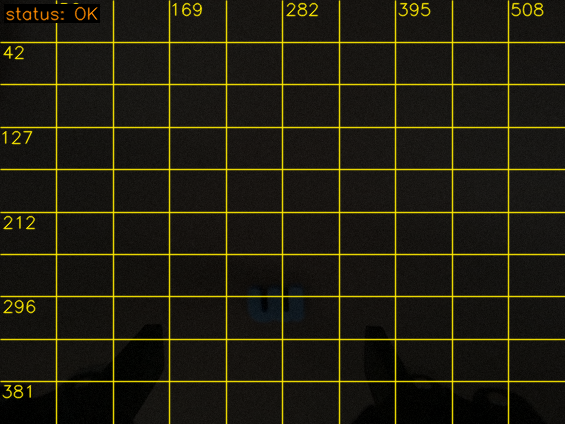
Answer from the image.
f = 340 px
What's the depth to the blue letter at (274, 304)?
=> Seen from the camera, the blue letter at (274, 304) lies at a depth of 0.223 m.
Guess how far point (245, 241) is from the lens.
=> Along the camera's viewing axis, point (245, 241) is 0.224 m out.
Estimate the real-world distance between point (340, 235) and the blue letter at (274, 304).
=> Point (340, 235) and the blue letter at (274, 304) sit about 0.062 m from each other.
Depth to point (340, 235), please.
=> Seen from the camera, point (340, 235) lies at a depth of 0.220 m.
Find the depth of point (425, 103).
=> The camera sees point (425, 103) at a depth of 0.203 m.
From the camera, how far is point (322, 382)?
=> The depth of point (322, 382) is 0.240 m.
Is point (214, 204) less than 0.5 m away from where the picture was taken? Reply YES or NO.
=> YES.
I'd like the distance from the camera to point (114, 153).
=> The distance from the camera to point (114, 153) is 0.216 m.
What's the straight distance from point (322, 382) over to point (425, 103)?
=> The distance separating point (322, 382) and point (425, 103) is roughly 0.197 m.
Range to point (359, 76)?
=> The distance between the lens and point (359, 76) is 0.202 m.
